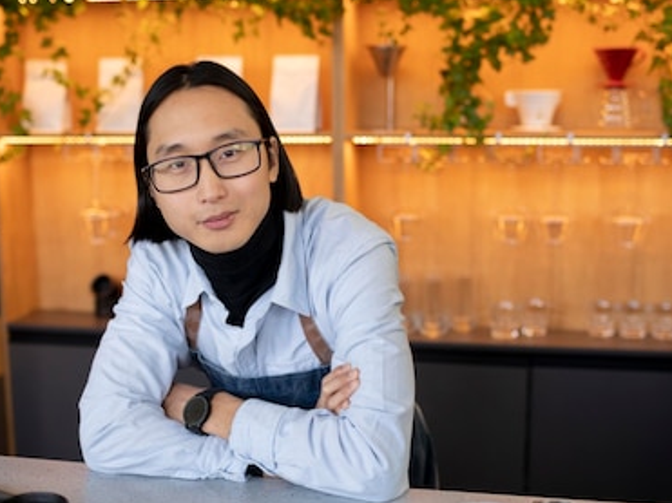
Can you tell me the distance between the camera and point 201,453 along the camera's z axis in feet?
5.91

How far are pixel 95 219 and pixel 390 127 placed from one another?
121 cm

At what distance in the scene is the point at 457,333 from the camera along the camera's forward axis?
3824 mm

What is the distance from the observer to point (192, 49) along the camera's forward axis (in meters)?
4.07

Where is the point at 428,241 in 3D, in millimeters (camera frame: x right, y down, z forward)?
(353, -37, 4025)

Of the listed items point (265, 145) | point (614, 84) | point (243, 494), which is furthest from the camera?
point (614, 84)

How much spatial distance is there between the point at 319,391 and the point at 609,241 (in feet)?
6.76

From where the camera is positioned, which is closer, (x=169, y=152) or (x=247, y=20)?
(x=169, y=152)

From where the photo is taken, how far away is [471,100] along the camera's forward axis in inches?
139

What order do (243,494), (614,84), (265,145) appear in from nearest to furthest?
(243,494)
(265,145)
(614,84)

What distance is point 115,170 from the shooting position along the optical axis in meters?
4.22

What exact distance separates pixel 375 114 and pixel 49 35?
4.37 ft

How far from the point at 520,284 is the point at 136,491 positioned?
2470mm

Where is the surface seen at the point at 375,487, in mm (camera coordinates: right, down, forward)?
(64, 379, 1673)

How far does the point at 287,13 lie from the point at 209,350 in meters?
1.78

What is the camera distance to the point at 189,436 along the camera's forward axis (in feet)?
6.07

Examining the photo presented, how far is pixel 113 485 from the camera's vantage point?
1772mm

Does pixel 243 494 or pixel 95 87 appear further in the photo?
pixel 95 87

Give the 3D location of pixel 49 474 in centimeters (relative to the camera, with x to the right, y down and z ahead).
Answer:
(-50, 39, 183)

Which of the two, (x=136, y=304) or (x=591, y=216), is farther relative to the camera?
(x=591, y=216)

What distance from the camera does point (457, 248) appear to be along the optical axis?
13.1 ft

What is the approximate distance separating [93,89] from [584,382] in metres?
2.15

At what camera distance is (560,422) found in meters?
3.64
